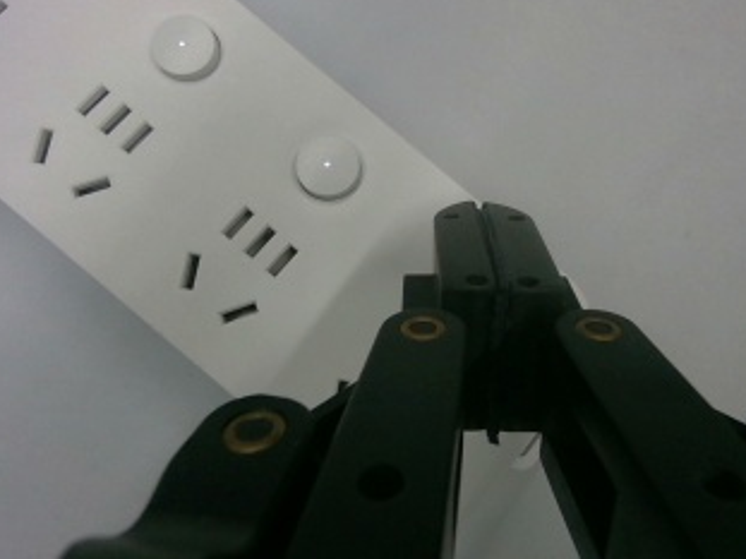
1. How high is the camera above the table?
Approximately 14.6 centimeters
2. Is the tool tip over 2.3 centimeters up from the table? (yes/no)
Yes
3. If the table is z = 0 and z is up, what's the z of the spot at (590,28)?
Approximately 0.0 centimeters
